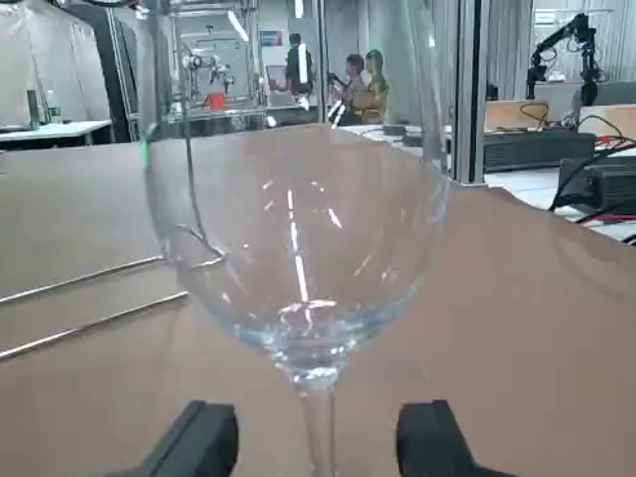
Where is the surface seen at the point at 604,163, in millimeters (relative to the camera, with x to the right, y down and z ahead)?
(378, -100, 638)

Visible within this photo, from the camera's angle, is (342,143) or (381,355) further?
(381,355)

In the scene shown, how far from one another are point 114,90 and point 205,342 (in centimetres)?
570.4

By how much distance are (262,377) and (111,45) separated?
19.284 ft

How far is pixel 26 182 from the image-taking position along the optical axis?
43.85 inches

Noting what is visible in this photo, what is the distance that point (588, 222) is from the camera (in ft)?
1.935

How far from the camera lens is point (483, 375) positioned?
11.36 inches

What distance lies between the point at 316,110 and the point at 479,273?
1.225ft

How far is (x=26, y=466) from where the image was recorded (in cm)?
24.7

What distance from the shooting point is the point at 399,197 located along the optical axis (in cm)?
11.3

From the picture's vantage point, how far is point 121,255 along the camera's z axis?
0.573 meters

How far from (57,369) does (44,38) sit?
4.970 m

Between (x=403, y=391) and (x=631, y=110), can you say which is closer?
(x=403, y=391)

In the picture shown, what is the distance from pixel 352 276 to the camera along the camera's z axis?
114 millimetres

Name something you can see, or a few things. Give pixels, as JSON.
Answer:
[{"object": "clear goblet", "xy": [302, 254]}]

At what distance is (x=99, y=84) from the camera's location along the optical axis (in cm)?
562.0

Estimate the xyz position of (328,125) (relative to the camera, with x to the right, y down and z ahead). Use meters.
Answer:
(0.002, -0.023, 0.105)

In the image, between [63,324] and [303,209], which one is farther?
[63,324]
